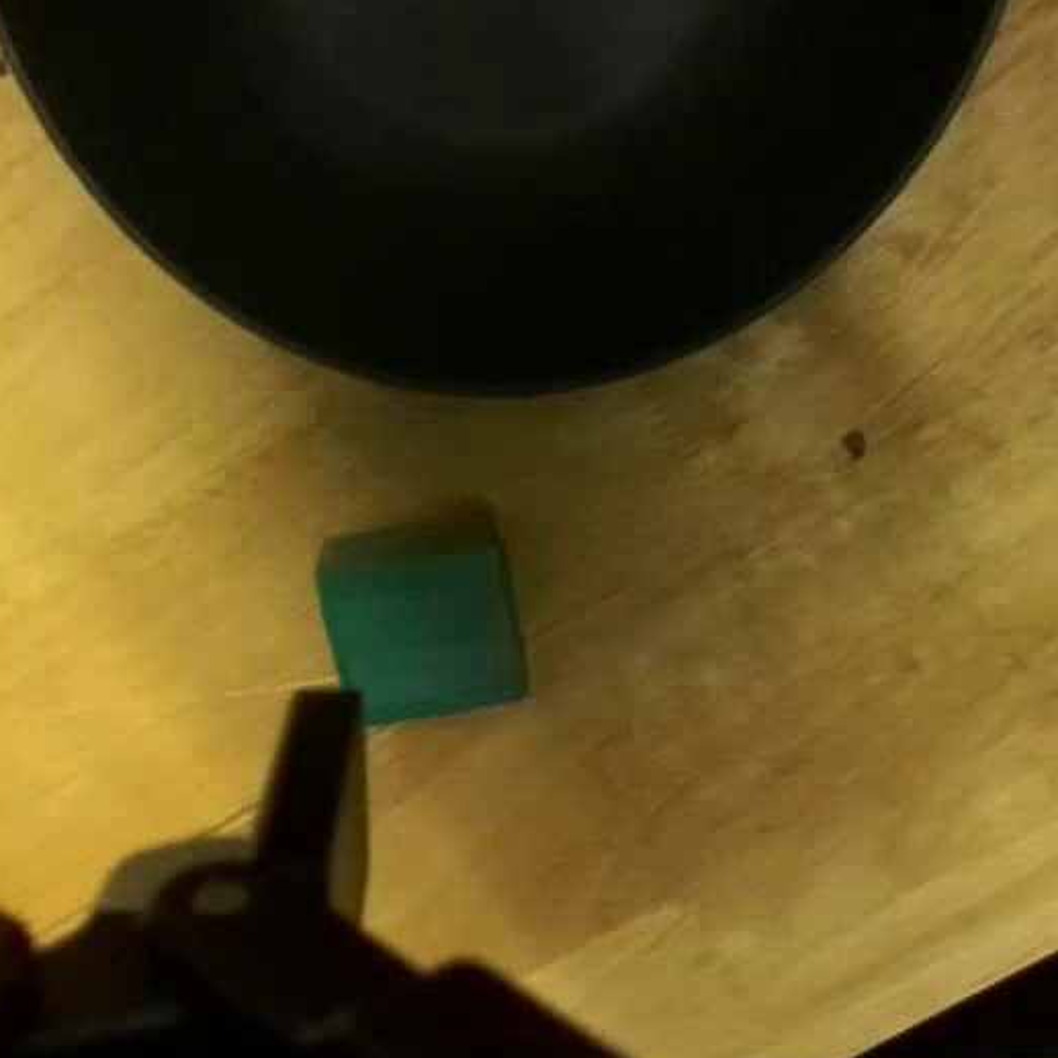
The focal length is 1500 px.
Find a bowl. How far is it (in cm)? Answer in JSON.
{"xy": [504, 179], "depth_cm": 31.5}
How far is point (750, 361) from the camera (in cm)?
34.5
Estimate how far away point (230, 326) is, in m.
0.344
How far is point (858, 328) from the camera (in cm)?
34.2
